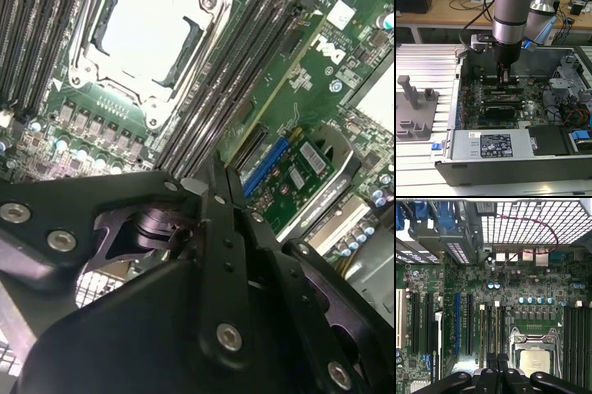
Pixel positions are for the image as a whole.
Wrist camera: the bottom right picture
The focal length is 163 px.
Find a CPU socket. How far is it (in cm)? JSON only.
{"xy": [535, 355], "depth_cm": 23.3}
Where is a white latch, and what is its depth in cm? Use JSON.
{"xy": [497, 304], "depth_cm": 22.3}
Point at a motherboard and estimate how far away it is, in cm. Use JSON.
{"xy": [528, 285], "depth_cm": 24.2}
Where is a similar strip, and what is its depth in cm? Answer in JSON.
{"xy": [481, 328], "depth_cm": 23.5}
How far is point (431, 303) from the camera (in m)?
0.240
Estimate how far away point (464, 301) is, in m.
0.243
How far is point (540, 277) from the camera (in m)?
0.242
